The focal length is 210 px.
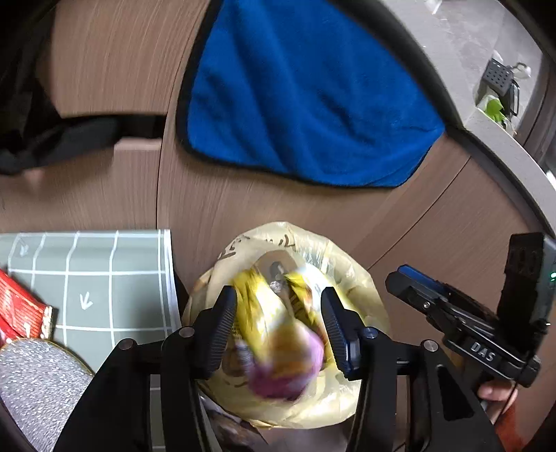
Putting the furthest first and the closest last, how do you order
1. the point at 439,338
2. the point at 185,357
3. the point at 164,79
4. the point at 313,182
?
the point at 439,338 > the point at 313,182 > the point at 164,79 > the point at 185,357

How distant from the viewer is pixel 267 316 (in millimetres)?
150

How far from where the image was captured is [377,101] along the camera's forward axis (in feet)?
0.553

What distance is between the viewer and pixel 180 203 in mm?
196

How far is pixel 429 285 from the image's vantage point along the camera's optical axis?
0.517ft

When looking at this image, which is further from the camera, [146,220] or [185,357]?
[146,220]

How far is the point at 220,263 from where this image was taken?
0.213m

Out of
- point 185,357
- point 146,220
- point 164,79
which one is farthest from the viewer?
point 146,220

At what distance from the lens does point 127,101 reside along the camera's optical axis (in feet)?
0.332

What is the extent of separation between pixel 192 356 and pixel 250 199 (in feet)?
0.607

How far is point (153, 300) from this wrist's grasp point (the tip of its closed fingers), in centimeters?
11.0

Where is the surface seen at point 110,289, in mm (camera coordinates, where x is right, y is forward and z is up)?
(-145, 138, -48)

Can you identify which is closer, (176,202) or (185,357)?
(185,357)

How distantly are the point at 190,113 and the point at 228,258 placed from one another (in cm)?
14.5

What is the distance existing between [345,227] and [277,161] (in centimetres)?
22.8

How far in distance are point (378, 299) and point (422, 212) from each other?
20.4cm

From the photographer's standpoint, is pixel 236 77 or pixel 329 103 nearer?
pixel 236 77

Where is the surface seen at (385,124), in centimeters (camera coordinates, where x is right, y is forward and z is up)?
(12.2, 19.8, 12.4)

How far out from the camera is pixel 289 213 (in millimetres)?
277

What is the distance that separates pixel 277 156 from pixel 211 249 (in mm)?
150

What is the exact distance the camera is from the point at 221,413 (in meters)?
0.131

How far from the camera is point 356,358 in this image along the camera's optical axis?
0.066m

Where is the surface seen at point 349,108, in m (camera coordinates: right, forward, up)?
(0.066, 0.167, 0.118)

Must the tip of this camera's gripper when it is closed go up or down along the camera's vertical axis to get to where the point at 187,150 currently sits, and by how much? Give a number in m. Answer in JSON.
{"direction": "up", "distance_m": 0.101}

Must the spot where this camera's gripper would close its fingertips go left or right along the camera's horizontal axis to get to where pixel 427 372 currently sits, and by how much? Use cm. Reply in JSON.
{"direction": "right", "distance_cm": 5.1}

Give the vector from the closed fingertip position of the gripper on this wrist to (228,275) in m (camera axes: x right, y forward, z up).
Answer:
(-0.048, 0.071, -0.006)

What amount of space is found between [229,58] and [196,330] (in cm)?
15.5
